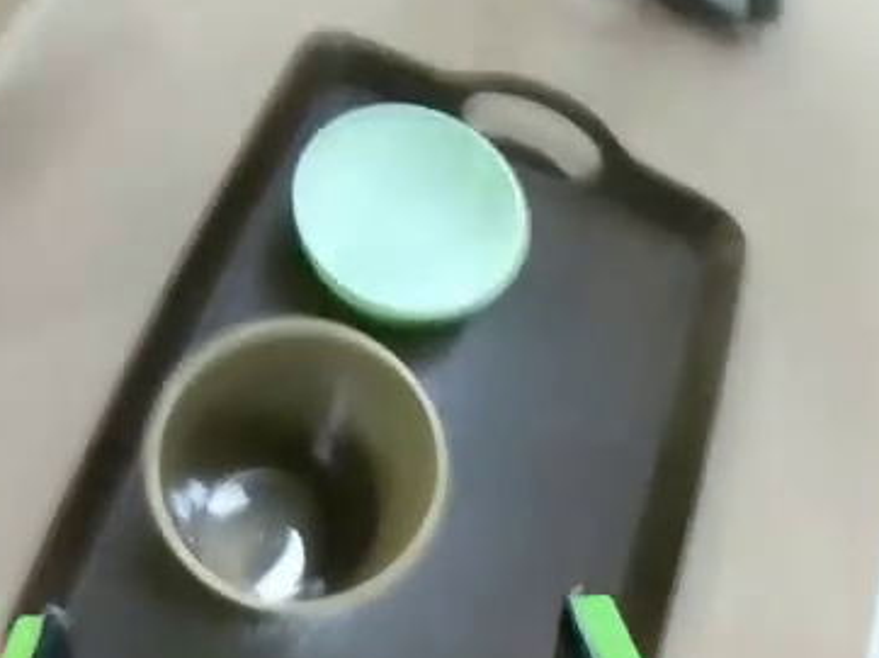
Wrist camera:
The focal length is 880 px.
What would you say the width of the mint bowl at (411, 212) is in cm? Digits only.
11.8
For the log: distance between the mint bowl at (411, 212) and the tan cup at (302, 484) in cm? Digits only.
14.1
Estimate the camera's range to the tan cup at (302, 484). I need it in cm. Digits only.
40.9
